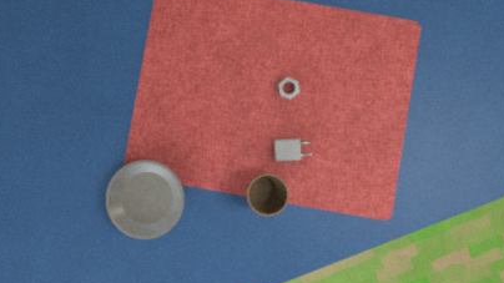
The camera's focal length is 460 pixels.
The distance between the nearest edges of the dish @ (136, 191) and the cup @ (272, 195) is 0.102 m.
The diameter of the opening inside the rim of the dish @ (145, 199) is 0.117 m.
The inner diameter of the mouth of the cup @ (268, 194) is 0.058 m.
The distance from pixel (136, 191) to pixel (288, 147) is 0.260 m.
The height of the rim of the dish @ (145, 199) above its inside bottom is 0.018 m.
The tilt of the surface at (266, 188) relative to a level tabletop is 0°.
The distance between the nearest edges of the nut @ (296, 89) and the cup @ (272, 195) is 0.127 m.
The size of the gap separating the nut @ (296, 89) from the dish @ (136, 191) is 0.213 m.
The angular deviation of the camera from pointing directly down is 4°.
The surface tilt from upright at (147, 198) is 90°.
